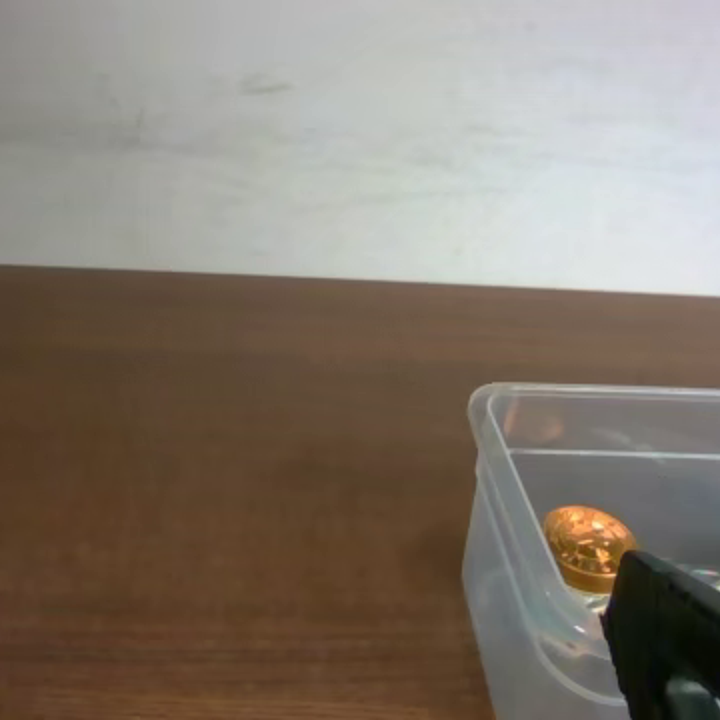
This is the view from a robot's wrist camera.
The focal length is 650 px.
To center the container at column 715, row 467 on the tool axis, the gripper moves 18.4 cm to the right and 9.6 cm down.
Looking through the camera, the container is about 28.7 cm away.
